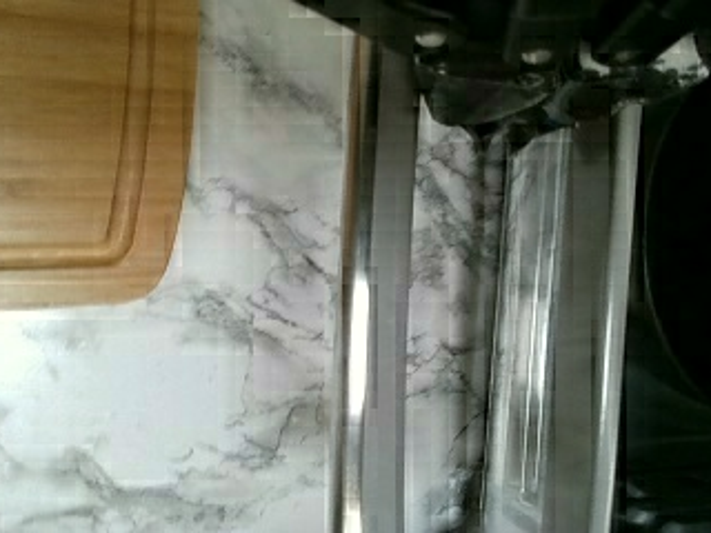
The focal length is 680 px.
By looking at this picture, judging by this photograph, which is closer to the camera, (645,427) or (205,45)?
(205,45)

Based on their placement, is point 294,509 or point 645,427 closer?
point 294,509

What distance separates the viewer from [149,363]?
289 millimetres

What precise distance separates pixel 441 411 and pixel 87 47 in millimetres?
230

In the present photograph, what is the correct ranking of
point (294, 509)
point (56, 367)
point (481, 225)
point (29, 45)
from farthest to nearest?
point (481, 225)
point (294, 509)
point (56, 367)
point (29, 45)

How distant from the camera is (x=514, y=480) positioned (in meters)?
0.310

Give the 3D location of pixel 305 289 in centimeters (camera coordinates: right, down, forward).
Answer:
(-2.3, 1.1, 31.7)

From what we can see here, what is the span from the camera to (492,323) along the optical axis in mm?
360

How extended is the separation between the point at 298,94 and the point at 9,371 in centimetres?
16.5

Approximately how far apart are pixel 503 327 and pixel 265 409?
0.117 m

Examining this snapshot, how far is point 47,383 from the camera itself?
27.3 cm

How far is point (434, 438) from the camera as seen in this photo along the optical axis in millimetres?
349

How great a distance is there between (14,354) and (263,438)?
10.8 cm

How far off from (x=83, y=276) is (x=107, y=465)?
82mm

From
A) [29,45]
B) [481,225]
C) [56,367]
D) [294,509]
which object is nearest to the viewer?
[29,45]

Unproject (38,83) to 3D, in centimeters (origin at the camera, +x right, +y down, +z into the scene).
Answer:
(-11.2, -6.5, 24.8)

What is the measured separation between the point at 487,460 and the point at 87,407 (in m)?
0.179

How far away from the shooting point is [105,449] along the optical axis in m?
0.284

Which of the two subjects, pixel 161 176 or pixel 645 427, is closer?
pixel 161 176

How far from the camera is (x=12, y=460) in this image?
0.884ft

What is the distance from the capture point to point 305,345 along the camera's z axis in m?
0.319

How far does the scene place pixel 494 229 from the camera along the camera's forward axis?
14.13 inches

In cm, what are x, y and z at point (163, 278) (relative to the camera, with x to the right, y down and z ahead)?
(-8.0, 0.5, 29.0)
